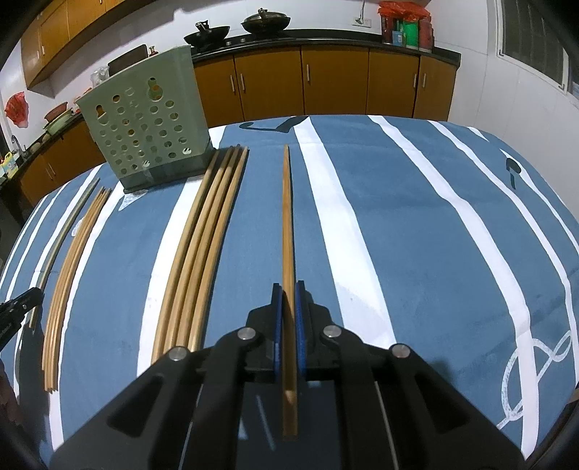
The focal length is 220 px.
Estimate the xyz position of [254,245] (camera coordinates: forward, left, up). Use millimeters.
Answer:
(160, 24, -7)

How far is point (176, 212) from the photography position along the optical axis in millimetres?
193

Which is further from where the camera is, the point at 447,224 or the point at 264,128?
the point at 264,128

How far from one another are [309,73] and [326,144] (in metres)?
1.16

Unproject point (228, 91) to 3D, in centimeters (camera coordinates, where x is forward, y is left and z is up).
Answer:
(108.9, 35.1, 86.1)

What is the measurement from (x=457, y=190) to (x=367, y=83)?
1.33 m

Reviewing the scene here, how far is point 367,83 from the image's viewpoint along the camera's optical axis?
1.10 metres

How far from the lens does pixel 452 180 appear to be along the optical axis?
201 millimetres

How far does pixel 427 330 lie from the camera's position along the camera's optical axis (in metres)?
0.11

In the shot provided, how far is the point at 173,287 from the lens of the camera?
0.14 meters

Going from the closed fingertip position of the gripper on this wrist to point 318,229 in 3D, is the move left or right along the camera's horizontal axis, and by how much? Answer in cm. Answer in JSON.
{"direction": "right", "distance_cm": 2.2}

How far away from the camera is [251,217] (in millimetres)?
179

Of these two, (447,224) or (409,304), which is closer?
(409,304)

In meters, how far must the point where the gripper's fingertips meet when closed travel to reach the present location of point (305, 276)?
0.02

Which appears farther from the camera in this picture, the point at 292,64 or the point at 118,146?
the point at 292,64

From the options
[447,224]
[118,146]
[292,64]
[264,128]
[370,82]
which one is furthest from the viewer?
[370,82]

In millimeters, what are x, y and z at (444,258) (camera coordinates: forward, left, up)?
(138, -118, -17)

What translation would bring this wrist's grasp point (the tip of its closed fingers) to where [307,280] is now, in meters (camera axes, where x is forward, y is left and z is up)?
(0.009, -0.012, 0.008)

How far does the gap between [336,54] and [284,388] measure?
145.6cm

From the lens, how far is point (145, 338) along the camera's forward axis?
11.5cm

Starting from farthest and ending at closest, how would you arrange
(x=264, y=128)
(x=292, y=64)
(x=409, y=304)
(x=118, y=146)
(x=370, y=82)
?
1. (x=370, y=82)
2. (x=292, y=64)
3. (x=264, y=128)
4. (x=118, y=146)
5. (x=409, y=304)

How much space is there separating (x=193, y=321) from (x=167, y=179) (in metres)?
0.18

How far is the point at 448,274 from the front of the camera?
5.06 inches

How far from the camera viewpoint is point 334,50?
93.2 centimetres

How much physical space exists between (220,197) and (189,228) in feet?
0.13

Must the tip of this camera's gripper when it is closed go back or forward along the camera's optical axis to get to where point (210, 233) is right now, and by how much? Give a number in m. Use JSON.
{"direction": "forward", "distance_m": 0.036}

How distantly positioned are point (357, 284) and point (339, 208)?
0.230ft
